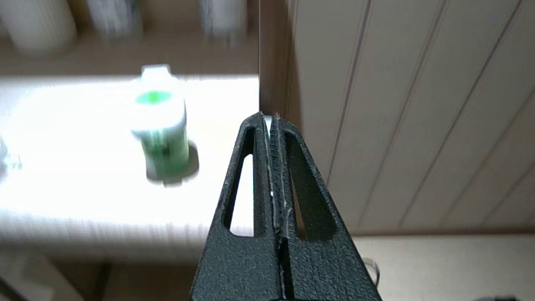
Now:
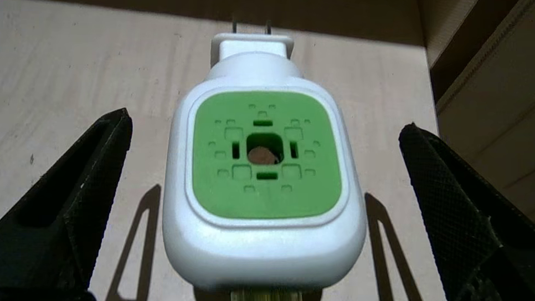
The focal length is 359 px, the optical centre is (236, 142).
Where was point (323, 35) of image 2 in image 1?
[211, 77]
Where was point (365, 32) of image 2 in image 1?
[232, 74]
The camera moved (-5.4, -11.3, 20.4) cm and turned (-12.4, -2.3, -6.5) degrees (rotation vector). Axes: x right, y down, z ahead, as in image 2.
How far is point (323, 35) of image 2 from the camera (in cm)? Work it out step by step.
Match in image 1: (211, 77)
Lens distortion: small
With the camera's turn undone = (211, 77) rotated by (12.4, 2.3, 6.5) degrees = (237, -9)
Shift in x = 237 - 323 = -86 px
Pixels from centre = 237 - 236 = 1 px
Depth = (focal length * move right - pixels from centre * move ahead) / shift = (359 * (-5.4) - 1 * 20.4) / (-86) = (-1938.6 - 20.4) / (-86) = -1959 / (-86) = 22.8 cm
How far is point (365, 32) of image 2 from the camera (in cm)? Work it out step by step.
Match in image 1: (232, 74)
Lens distortion: small
With the camera's turn undone = (232, 74) rotated by (12.4, 2.3, 6.5) degrees = (260, -10)
Shift in x = 260 - 365 = -105 px
Pixels from centre = 260 - 236 = 24 px
Depth = (focal length * move right - pixels from centre * move ahead) / shift = (359 * (-5.4) - 24 * 20.4) / (-105) = (-1938.6 - 489.6) / (-105) = -2428.2 / (-105) = 23.1 cm
